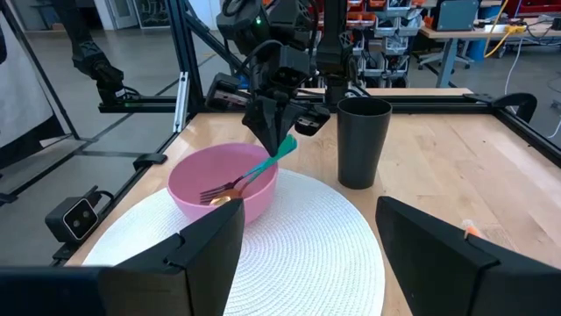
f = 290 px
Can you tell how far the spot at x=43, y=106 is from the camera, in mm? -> 2191 millimeters
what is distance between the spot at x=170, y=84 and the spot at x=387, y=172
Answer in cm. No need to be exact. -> 331 centimeters
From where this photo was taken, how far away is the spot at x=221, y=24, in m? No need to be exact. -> 0.39 meters
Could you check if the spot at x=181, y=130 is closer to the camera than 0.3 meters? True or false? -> False
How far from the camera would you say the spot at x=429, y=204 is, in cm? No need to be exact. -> 41 centimeters
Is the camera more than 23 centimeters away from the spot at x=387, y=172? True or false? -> True
